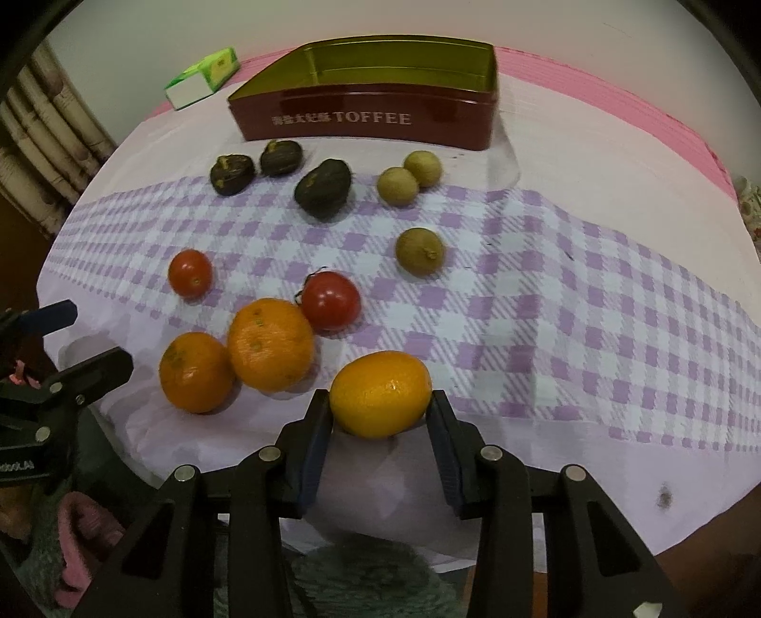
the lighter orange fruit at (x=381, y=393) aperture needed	4 cm
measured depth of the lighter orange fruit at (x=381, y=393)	10 cm
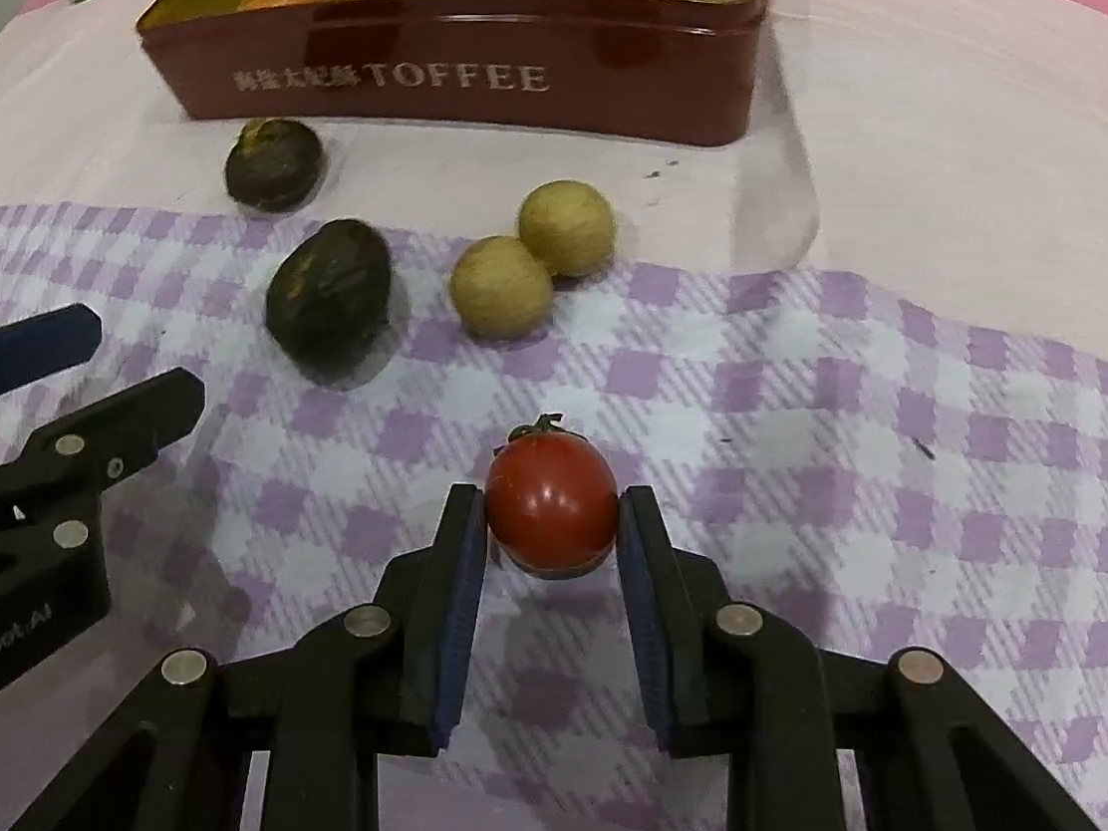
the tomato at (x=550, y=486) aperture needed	3 cm
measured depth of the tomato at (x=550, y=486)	11 cm
